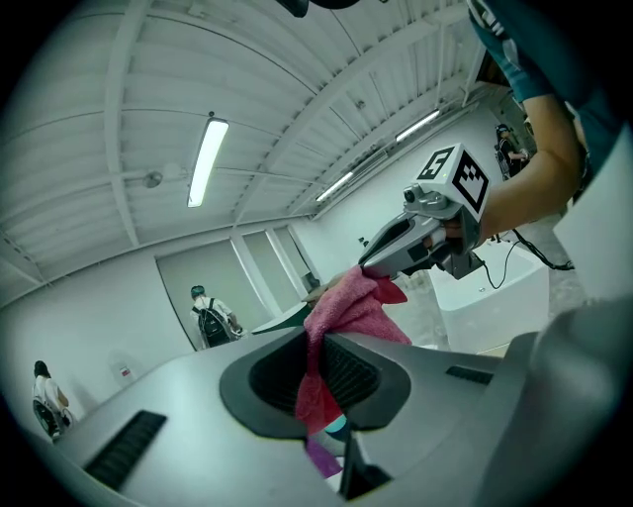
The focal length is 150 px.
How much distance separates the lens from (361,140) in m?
2.838

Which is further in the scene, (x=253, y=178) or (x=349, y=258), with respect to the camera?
(x=349, y=258)

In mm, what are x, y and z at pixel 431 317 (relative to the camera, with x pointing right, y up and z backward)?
(1446, -802, -1489)

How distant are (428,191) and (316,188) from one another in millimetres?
4040

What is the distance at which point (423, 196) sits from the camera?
0.545 ft

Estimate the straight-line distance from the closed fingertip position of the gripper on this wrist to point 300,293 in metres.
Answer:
4.136

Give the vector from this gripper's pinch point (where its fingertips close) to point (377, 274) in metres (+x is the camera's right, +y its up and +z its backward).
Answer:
(0.069, 0.026, -0.066)

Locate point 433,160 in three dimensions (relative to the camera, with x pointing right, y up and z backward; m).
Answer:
(0.159, 0.123, -0.150)

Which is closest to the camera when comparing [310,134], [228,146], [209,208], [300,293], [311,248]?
[228,146]

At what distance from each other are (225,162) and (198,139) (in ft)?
1.894

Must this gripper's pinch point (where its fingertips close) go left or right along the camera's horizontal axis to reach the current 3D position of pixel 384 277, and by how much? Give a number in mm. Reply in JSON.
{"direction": "right", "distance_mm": 80}

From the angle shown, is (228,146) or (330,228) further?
(330,228)

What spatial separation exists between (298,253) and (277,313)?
2.069m

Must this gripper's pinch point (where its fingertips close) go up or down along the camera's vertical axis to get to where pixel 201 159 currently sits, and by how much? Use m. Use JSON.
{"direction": "up", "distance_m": 0.983}

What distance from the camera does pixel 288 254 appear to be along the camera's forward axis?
445.3 centimetres

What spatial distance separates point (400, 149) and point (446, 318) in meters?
4.672

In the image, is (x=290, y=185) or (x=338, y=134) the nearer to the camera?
(x=338, y=134)

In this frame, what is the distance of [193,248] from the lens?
2.591 metres

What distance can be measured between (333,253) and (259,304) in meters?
3.234

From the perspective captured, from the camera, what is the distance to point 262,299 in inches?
127.79

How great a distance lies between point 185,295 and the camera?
7.128ft

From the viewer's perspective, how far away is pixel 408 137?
127.79 inches

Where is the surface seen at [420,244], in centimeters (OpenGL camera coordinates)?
(12.1, 1.0, -15.0)

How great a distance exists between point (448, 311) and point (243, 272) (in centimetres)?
354.9

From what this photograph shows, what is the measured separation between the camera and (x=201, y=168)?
48.62 inches

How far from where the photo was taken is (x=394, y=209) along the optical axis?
4.404 meters

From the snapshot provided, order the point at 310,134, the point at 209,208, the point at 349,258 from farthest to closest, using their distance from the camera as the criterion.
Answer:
the point at 349,258 > the point at 209,208 > the point at 310,134
